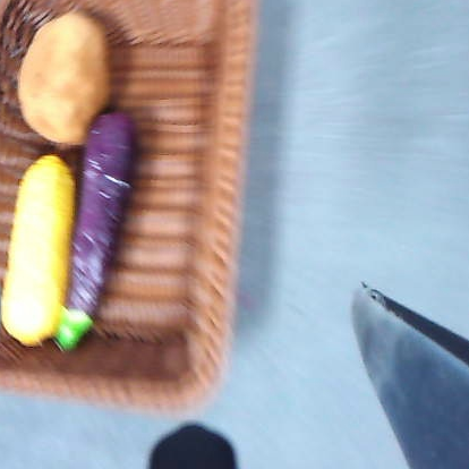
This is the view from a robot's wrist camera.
[request] Scanning upward from the bottom edge of the image, which of the potato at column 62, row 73 or the yellow corn cob do you hit first?
[reply] the yellow corn cob
[request] Should a rope on the yellow corn cob be pulled rightwards to centre it in the frame?
[reply] yes
[request] Suppose the right side of the image were blacked out. Would the yellow corn cob be hidden?
[reply] no
